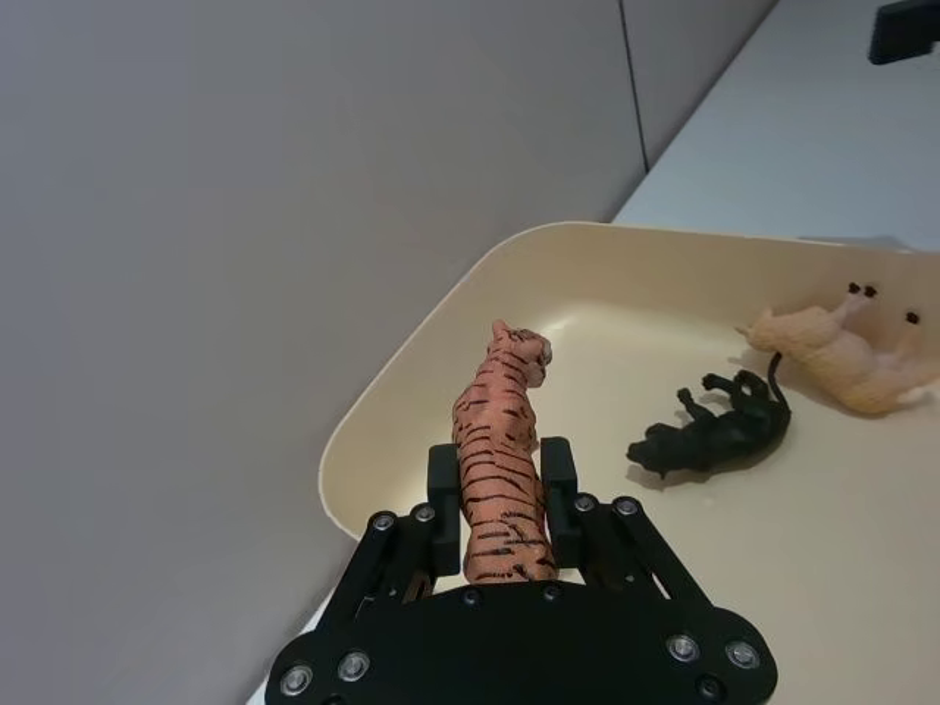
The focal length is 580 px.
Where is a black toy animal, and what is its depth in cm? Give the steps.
Location: (729, 436)
Endpoints: (629, 449), (783, 396)
Apparent size = √((783 - 629)² + (449 - 396)²) = 163 px
True size ≈ 9.0 cm
Depth = focal length × true size / apparent size = 580 × 9.0 / 163 = 32.0 cm
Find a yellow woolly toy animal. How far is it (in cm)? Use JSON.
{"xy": [873, 382], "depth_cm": 29.1}
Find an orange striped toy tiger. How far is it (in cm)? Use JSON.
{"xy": [494, 417], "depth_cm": 16.8}
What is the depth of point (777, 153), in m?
0.523
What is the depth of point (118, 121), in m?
0.206
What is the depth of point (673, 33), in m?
0.545
